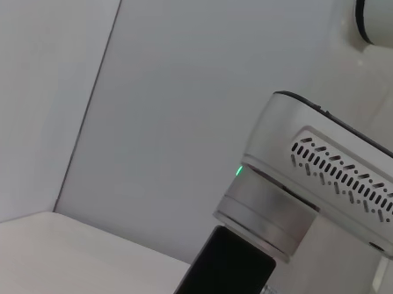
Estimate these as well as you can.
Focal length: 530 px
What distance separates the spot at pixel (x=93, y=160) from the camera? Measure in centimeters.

Roughly 99 cm

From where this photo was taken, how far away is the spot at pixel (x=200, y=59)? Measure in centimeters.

Roughly 96 cm

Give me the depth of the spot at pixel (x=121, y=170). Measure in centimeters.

Roughly 98 cm

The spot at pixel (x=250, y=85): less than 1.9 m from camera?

Yes

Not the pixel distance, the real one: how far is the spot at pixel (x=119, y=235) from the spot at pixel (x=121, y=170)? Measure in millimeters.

Roughly 117 mm

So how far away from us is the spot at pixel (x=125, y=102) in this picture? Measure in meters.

Roughly 0.98 m

